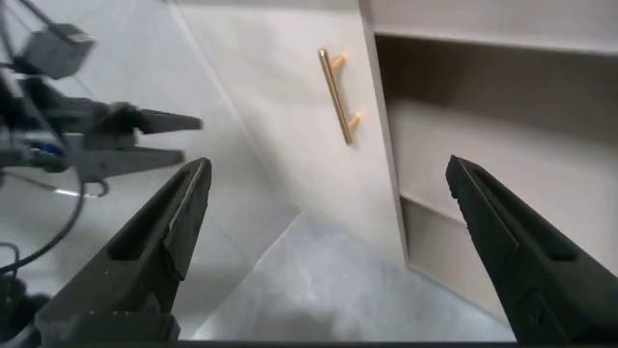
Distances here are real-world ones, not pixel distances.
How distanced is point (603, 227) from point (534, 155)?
5.03 inches

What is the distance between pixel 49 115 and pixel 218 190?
0.578 m

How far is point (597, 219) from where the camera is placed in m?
0.425

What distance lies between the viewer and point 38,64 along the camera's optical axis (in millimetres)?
279

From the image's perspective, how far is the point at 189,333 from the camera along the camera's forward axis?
3.450 feet

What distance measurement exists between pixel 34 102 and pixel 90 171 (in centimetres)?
7.6

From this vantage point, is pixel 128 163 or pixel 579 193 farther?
pixel 579 193

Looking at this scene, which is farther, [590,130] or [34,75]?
[590,130]

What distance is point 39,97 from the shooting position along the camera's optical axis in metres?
0.292

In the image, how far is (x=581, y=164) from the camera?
1.483 feet

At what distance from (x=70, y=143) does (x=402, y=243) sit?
57.4 cm

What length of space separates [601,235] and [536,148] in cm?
14.2

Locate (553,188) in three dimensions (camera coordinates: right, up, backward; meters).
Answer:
(0.364, -0.022, -0.466)

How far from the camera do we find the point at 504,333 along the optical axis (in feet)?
2.270

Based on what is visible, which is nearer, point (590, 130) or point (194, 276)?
point (590, 130)

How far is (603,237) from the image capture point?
41.3 cm

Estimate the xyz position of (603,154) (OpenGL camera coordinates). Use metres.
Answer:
(0.405, 0.026, -0.433)

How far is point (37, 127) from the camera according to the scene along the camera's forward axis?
30.0 centimetres

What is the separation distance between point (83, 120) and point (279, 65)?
0.919ft

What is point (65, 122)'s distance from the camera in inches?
11.94

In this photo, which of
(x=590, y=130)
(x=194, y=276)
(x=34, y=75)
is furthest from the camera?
(x=194, y=276)

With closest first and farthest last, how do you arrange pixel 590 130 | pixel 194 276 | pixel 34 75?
1. pixel 34 75
2. pixel 590 130
3. pixel 194 276

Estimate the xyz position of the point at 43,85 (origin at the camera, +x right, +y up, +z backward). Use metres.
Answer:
(-0.248, 0.082, -0.294)
